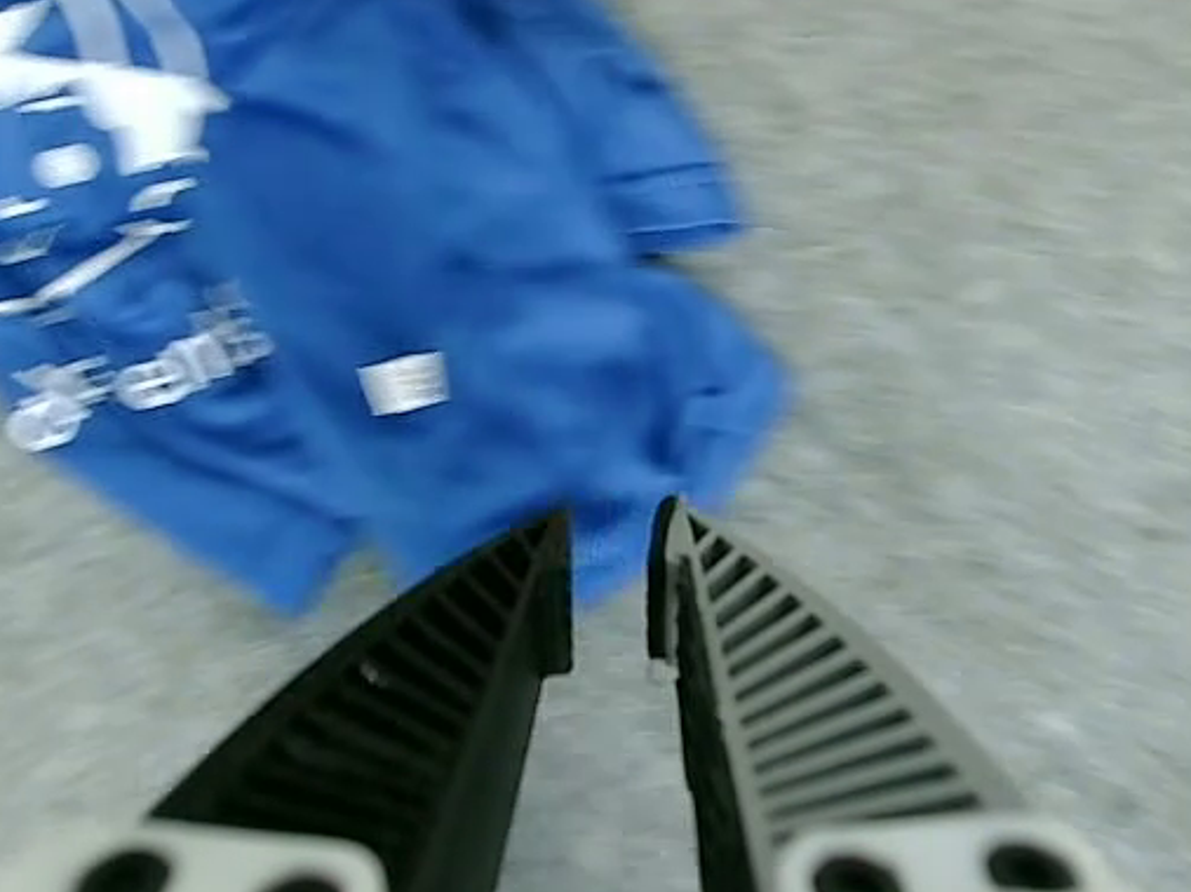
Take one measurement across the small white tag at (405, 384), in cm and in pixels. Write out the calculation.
True span: about 2.1 cm
Opposite edges: (365, 395), (444, 375)
Span in the image = sqrt((444 - 365)^2 + (395 - 375)^2) = 81 px
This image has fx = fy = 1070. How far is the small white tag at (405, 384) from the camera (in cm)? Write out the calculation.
Distance = focal length * true span / span in the image = 1070 * 2.1 / 81 = 27.7 cm
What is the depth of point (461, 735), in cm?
9.4
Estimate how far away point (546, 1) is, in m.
0.31
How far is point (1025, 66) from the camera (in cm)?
31.0
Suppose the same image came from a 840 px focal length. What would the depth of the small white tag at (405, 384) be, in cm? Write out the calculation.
Distance = focal length * true span / span in the image = 840 * 2.1 / 81 = 21.8 cm
